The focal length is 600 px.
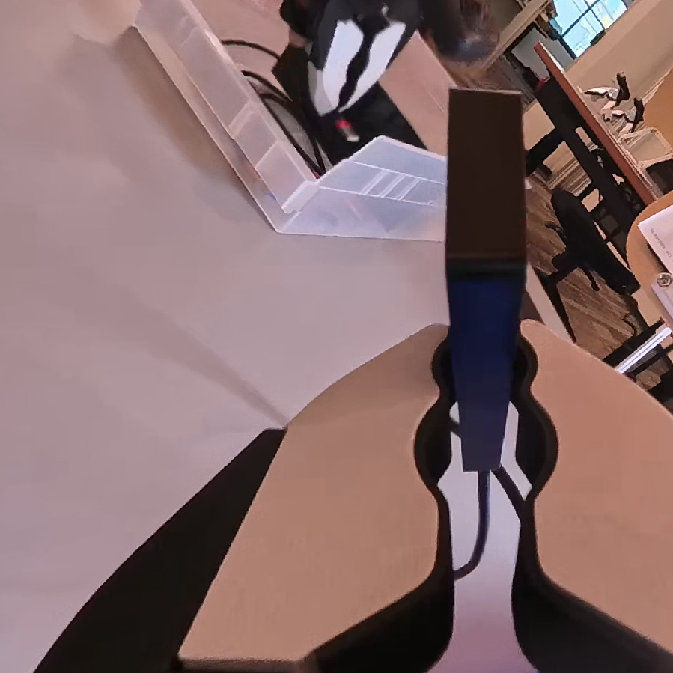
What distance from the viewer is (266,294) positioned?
15.09 inches

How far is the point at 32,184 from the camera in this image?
324 millimetres

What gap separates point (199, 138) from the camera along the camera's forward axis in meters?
0.44

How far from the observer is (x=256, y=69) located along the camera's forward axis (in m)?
0.56

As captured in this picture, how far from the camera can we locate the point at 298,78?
20.21 inches

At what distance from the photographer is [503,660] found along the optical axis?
0.30 m

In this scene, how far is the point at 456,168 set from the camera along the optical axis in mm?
81
